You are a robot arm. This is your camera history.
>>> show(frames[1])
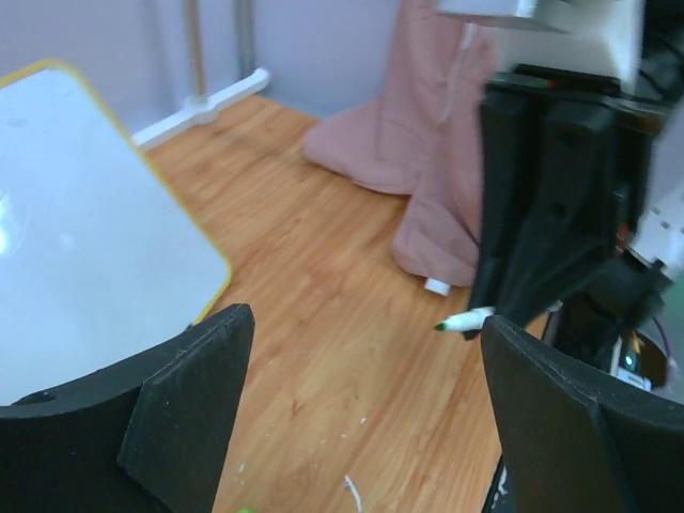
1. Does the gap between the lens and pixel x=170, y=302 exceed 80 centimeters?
Nope.
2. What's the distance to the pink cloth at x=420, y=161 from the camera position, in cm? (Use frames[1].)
~70.6 centimeters.
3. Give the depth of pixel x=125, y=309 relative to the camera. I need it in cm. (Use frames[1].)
~44.6 centimeters.
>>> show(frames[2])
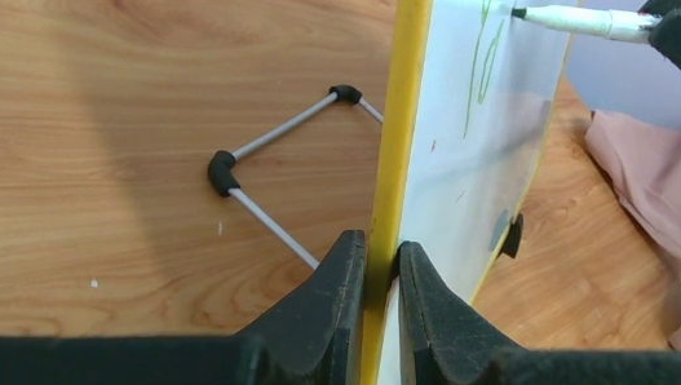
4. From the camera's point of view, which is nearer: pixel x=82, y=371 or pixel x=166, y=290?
Pixel x=82, y=371.
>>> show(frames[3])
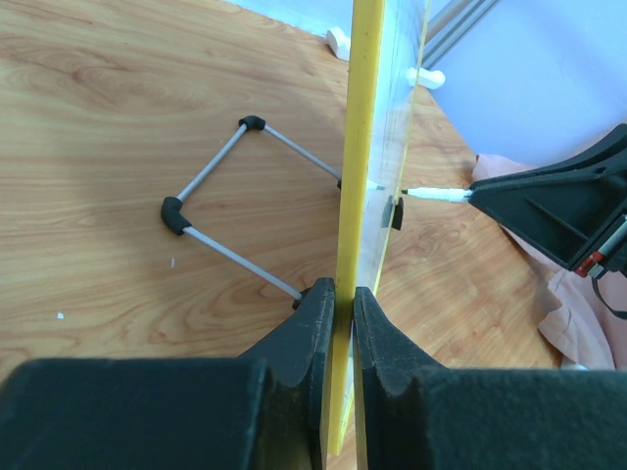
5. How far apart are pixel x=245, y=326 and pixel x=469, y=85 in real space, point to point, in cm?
~77.4 centimeters.
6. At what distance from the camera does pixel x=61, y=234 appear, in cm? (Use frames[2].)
~21.9 centimeters.
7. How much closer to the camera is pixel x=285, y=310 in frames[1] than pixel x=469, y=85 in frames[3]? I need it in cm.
27.5 centimeters.
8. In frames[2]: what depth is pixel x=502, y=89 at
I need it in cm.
~19.8 centimeters.
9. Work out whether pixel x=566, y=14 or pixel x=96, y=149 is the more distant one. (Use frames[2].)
Pixel x=96, y=149.
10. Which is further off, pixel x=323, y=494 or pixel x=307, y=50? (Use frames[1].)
Pixel x=307, y=50.
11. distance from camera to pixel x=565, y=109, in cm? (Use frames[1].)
~17.7 centimeters.
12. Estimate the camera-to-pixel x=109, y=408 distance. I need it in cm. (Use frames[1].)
~7.0 centimeters.
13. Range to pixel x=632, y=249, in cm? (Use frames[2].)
~58.8 centimeters.
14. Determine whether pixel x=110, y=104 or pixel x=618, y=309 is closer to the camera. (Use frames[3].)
Pixel x=110, y=104.
